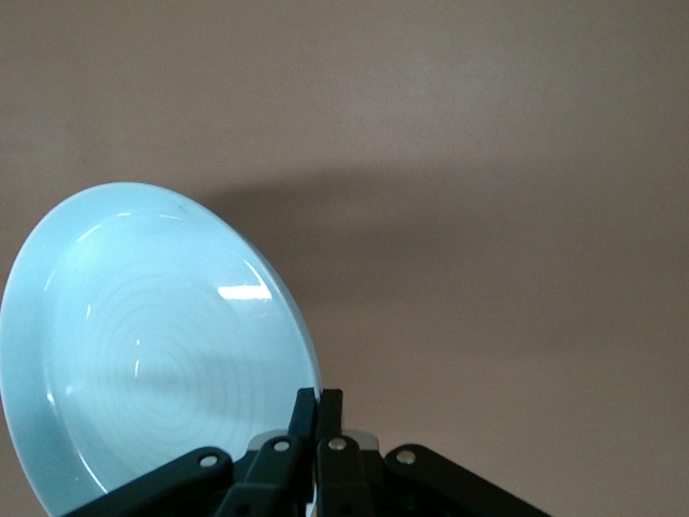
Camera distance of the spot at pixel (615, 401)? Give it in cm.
43.7 centimeters
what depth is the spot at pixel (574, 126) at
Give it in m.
0.369 meters
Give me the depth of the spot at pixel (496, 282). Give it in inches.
16.2 inches
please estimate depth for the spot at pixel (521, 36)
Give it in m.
0.353 meters
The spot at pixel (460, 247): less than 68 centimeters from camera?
Yes
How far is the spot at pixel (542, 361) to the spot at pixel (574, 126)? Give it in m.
0.233 meters
